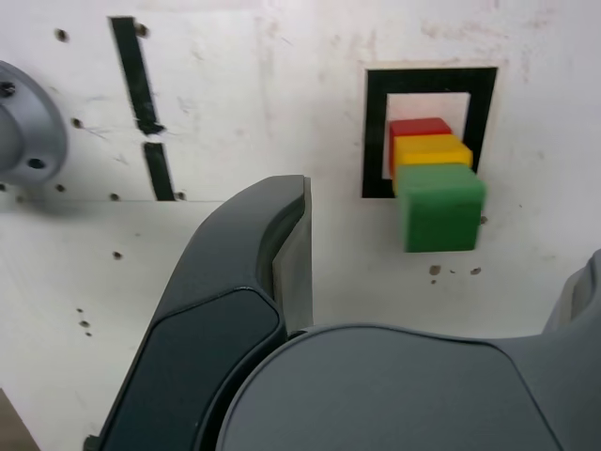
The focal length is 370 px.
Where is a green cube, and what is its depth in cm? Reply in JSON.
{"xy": [441, 196], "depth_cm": 20.0}
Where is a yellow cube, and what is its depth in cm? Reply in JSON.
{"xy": [424, 149], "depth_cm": 23.5}
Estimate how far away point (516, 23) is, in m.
0.251
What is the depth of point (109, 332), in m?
0.427
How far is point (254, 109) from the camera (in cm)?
29.4
